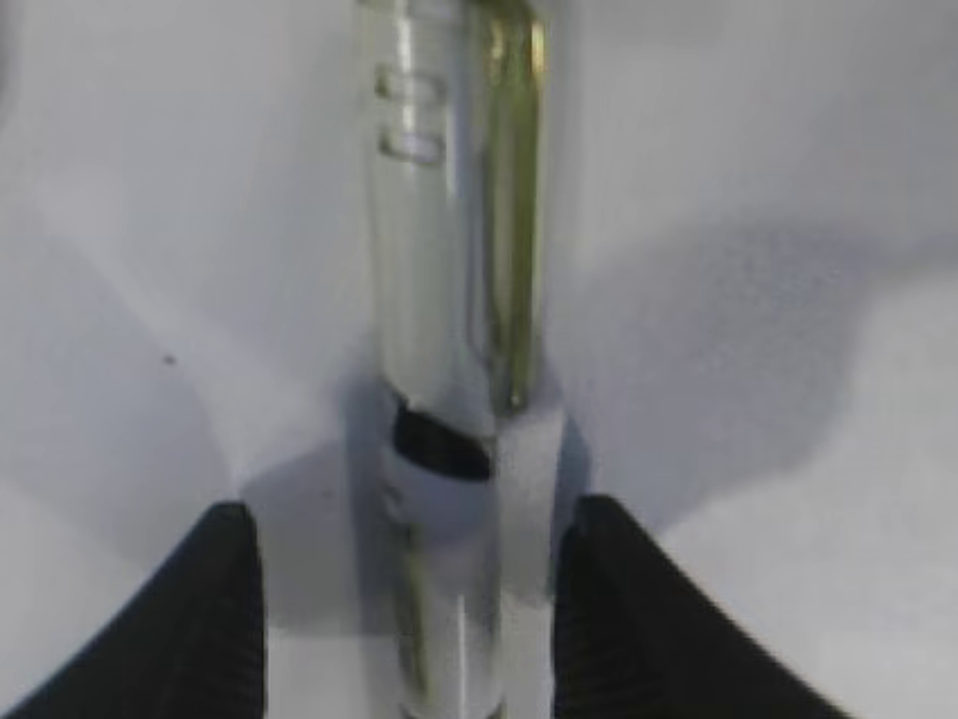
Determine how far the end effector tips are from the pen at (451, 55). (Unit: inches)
2.1
